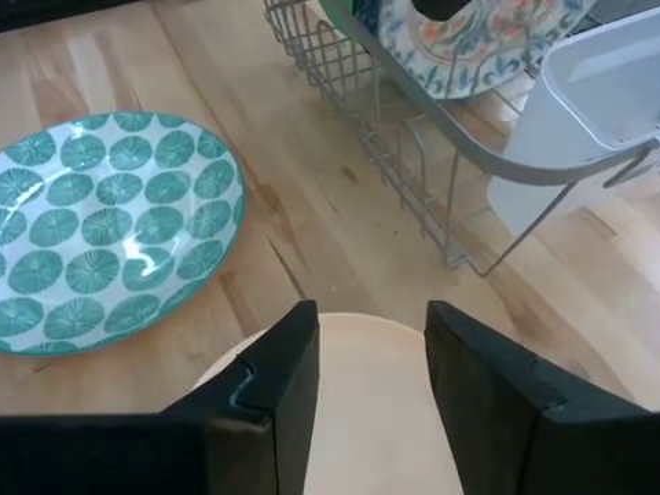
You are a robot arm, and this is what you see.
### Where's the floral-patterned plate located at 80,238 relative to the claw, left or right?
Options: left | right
left

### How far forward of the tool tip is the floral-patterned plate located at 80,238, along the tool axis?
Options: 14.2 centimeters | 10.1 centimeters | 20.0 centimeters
20.0 centimeters

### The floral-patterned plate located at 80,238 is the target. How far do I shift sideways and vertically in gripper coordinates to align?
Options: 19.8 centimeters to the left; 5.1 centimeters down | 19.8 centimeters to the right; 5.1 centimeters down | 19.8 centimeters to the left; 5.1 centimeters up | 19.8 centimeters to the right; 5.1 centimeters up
19.8 centimeters to the left; 5.1 centimeters down

